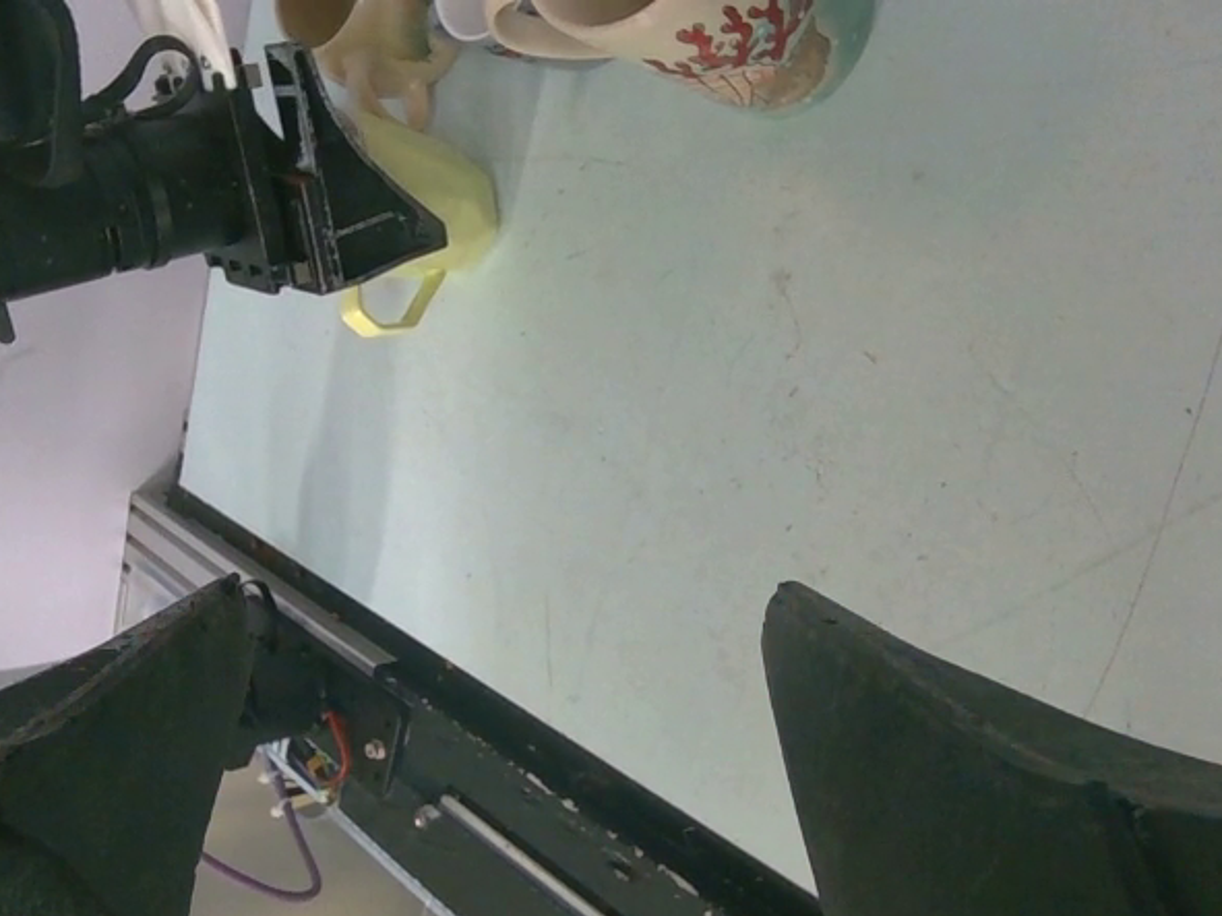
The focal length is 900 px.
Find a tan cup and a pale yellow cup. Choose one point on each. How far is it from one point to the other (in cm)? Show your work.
Tan cup: pixel (766, 56), depth ≈ 34.3 cm
Pale yellow cup: pixel (418, 160), depth ≈ 46.5 cm
Offset in the image plane ≈ 14.8 cm
Depth offset = 46.5 − 34.3 = 12.2 cm
Total distance = √(offset in the image plane² + depth offset²) = √(14.8² + 12.2²) = 19.2 cm
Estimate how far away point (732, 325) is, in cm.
43.0
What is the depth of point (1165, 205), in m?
0.317
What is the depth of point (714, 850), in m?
0.456
